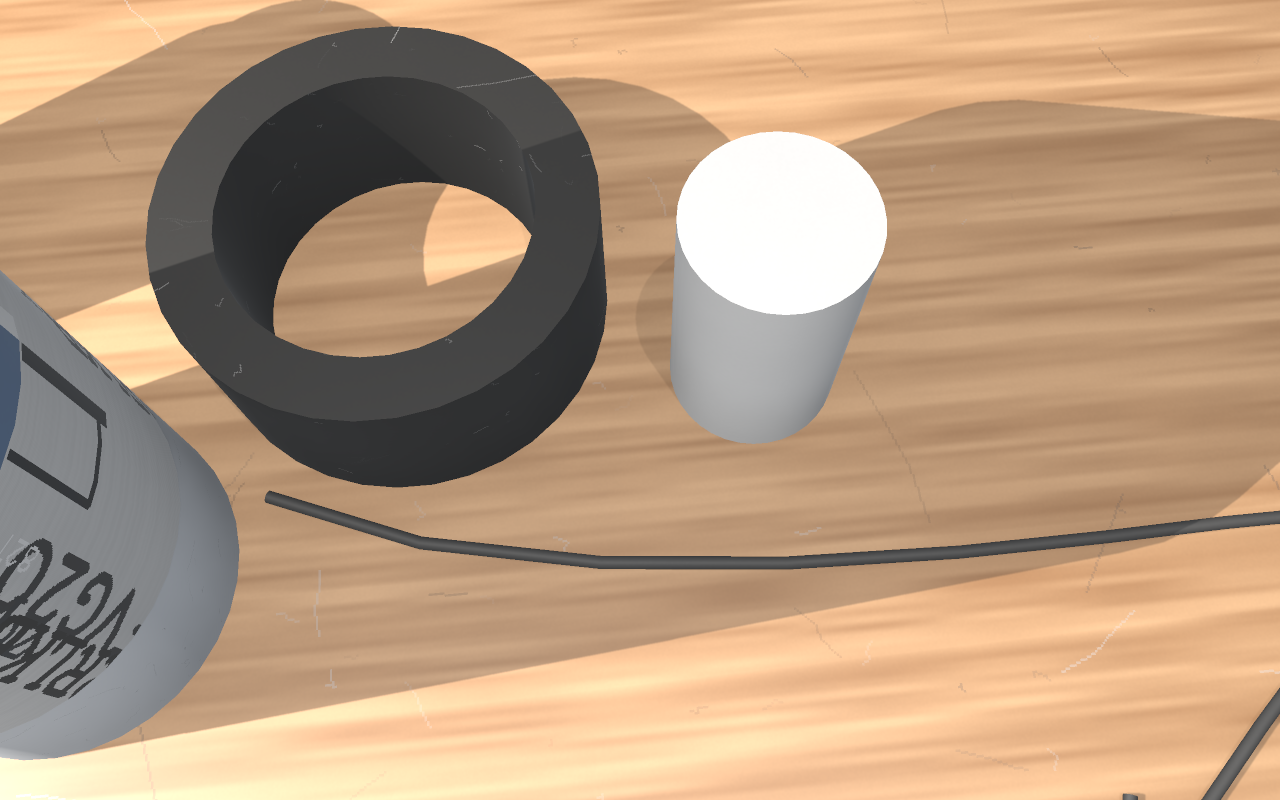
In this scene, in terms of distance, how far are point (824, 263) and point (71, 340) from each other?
0.149 meters

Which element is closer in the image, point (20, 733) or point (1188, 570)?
point (20, 733)

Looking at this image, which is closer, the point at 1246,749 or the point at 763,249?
the point at 763,249

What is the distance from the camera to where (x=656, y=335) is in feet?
1.031

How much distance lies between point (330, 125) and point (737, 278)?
0.128 m

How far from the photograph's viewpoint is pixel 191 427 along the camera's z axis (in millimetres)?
305

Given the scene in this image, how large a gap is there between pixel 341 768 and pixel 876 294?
183mm

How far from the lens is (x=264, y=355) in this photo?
0.853 feet

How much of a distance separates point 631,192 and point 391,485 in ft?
0.350

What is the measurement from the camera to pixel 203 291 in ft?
0.873

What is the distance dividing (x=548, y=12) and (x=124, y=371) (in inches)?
6.37

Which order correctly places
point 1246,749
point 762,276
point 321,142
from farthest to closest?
point 321,142, point 1246,749, point 762,276

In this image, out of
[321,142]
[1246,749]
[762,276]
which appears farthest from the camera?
[321,142]

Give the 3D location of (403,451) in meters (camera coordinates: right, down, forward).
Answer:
(-0.056, 0.012, 0.274)

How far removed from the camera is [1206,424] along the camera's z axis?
11.95 inches

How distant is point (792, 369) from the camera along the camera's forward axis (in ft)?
0.847

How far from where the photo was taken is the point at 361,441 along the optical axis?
266 millimetres

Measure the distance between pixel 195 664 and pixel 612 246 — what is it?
5.99 inches

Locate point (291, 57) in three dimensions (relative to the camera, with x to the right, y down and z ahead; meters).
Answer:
(-0.087, -0.085, 0.290)

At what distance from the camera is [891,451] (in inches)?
11.87

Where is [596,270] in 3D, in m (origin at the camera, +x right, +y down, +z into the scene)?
(-0.010, -0.031, 0.279)

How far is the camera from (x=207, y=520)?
0.272 m

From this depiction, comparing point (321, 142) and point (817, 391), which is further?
point (321, 142)
